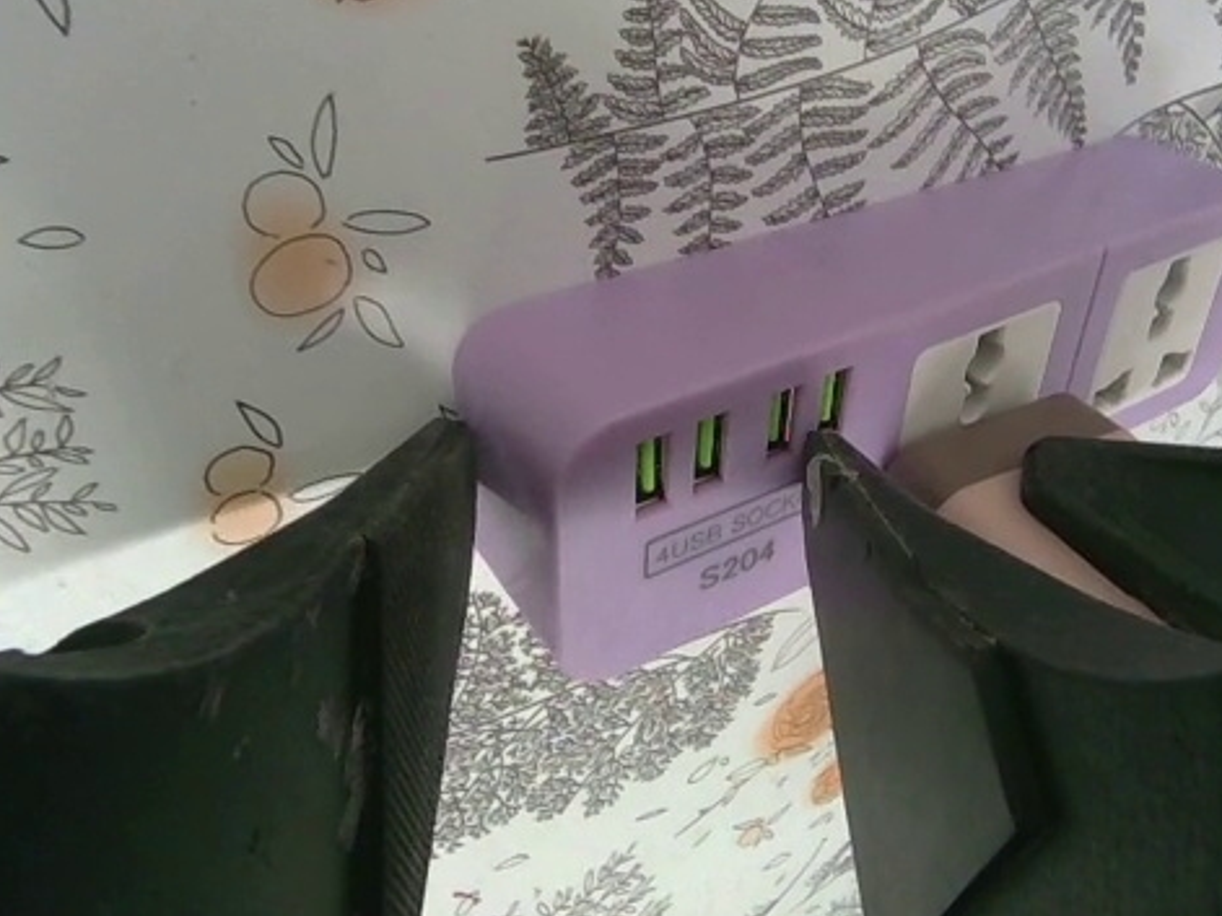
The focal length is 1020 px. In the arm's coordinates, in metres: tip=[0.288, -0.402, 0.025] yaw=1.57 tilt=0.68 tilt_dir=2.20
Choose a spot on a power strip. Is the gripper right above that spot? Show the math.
Power strip: pixel (644, 406)
Where the gripper would land: (634, 446)
Error right in the image ≈ -0.007 m
Error up in the image ≈ 0.017 m
Image right, in the arm's axes = (cos(yaw), sin(yaw)) = (cos(1.57), sin(1.57)) = (0.001, 1.000)
Image up, in the arm's axes = (-sin(yaw), cos(yaw)) = (-1.000, 0.001)
Move = error right * image right + error up * image up = -0.007 * (0.001, 1.000) + 0.017 * (-1.000, 0.001) = (-0.017, -0.007) m
Goal = tip + move = (0.288, -0.402) + (-0.017, -0.007) = (0.271, -0.409) m
Distance to move = sqrt((-0.017)^2 + (-0.007)^2) = 0.018 m
Lined up (within 0.02 m)? 0.018 < 0.02, so yes
